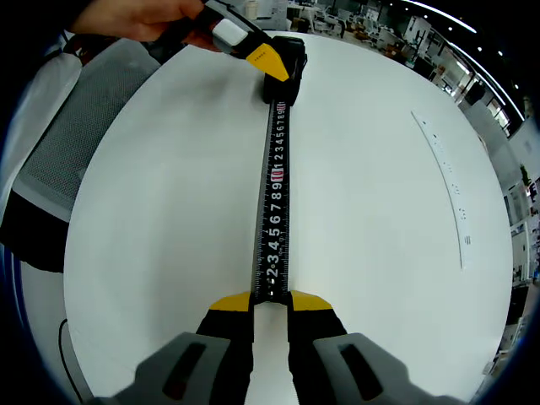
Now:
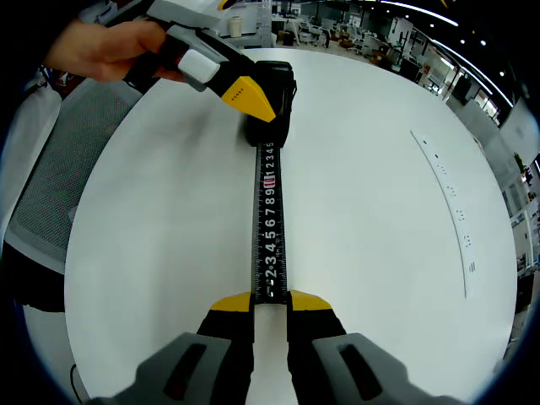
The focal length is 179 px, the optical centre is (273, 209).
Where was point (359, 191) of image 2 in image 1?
[358, 151]
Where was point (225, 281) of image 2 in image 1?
[230, 208]
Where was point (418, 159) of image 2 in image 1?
[417, 139]
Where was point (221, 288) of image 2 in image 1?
[225, 215]
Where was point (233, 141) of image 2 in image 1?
[248, 100]
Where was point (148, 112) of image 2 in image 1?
[169, 77]
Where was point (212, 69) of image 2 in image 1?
[241, 35]
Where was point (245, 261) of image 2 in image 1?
[250, 192]
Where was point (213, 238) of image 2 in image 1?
[223, 172]
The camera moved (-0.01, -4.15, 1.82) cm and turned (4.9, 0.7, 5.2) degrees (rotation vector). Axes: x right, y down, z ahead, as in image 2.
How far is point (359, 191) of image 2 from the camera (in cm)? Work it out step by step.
Match in image 1: (358, 151)
Lens distortion: too large to triangulate
Depth: about 17.2 cm
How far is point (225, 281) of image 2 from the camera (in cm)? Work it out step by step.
Match in image 1: (230, 208)
Lens distortion: too large to triangulate
Depth: about 13.1 cm
